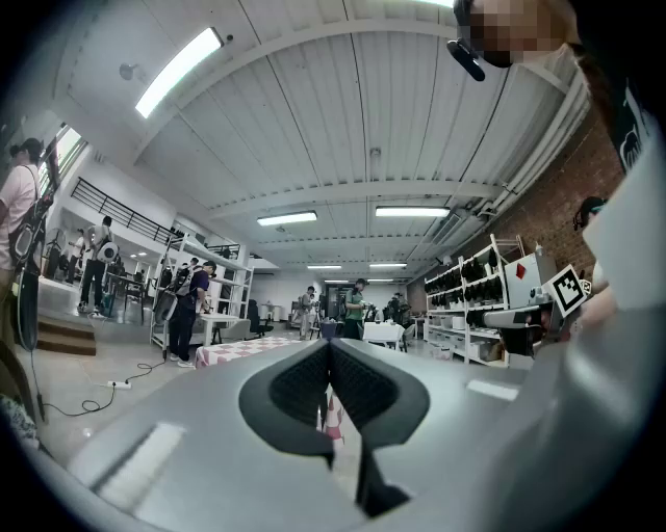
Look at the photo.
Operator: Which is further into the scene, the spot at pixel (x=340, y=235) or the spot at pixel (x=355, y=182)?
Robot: spot at pixel (x=340, y=235)
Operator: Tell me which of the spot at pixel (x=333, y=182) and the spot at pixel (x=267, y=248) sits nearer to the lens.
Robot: spot at pixel (x=333, y=182)
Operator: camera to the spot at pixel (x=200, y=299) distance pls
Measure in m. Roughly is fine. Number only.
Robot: 1.8
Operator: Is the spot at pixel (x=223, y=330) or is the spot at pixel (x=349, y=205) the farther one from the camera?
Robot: spot at pixel (x=349, y=205)
